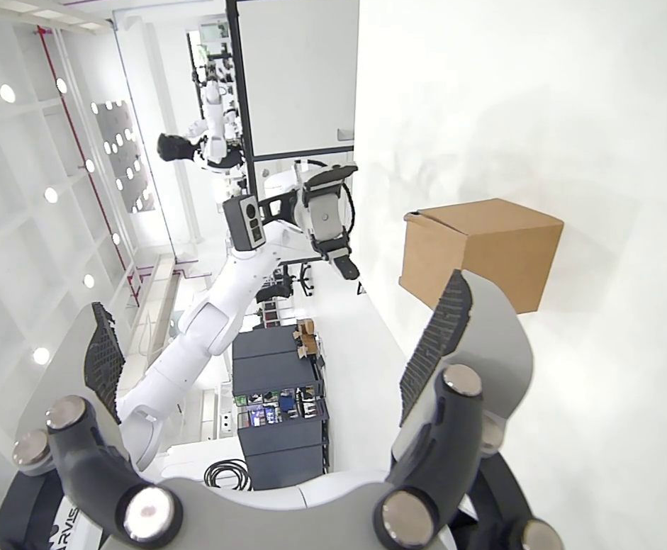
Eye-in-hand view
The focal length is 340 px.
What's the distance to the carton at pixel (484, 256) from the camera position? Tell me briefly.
About 27.1 centimetres.

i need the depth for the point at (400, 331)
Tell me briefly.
59.4 centimetres or so.

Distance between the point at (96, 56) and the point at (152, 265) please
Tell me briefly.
Roughly 345.2 centimetres.

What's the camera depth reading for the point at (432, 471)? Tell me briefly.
Close to 6.4 centimetres.

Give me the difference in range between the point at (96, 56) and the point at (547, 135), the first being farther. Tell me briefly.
By about 455.6 centimetres.

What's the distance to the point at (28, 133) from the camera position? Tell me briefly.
Somewhere near 393.4 centimetres.

